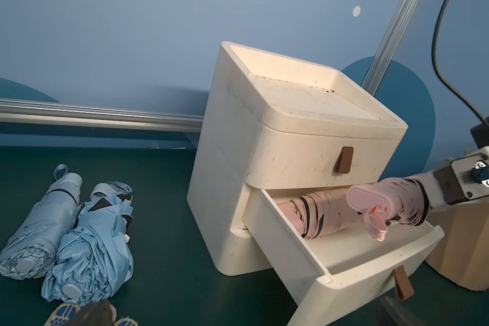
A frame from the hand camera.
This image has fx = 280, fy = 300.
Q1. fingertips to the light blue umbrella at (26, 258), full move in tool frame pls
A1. left 23.4 centimeters, then down 14.6 centimeters, then forward 15.5 centimeters

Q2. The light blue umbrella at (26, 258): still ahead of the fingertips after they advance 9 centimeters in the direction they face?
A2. yes

